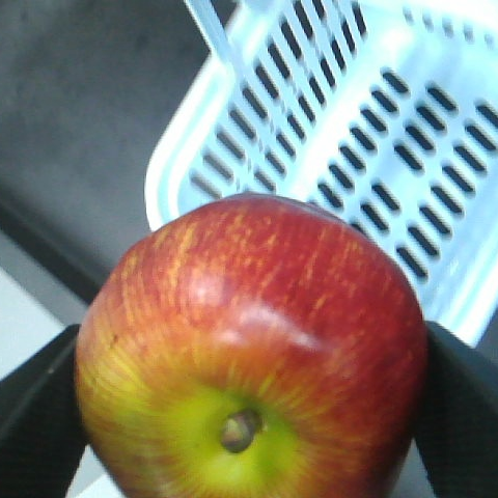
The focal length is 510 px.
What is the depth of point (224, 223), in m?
0.094
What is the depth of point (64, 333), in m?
0.113
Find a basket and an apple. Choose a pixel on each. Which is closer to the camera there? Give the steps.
Basket: pixel (422, 118), depth ≈ 40.4 cm
Apple: pixel (252, 341), depth ≈ 8.2 cm
Depths: 8.2 < 40.4
Answer: apple
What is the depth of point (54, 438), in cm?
7.2
